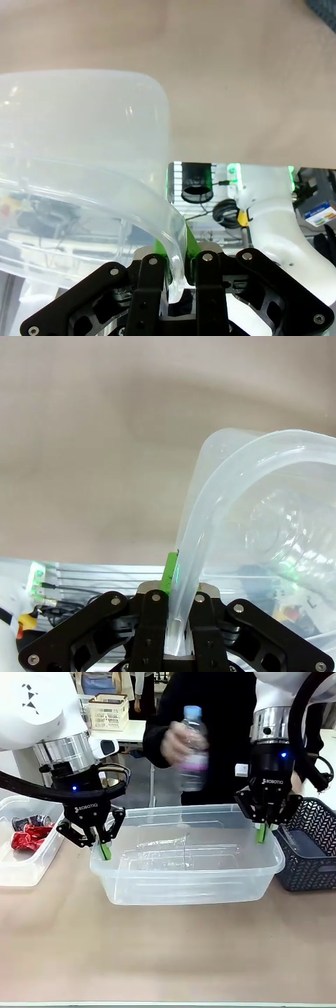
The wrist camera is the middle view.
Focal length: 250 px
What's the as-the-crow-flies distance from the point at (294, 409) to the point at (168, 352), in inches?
About 7.5 in apart.
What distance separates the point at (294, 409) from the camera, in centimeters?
Approximately 30.7 cm.
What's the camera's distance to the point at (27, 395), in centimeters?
Looks like 24.4 cm.
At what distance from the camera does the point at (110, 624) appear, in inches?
Close to 3.7 in.
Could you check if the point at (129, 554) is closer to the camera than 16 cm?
no
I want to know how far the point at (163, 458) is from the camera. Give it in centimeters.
Around 31.8 cm.
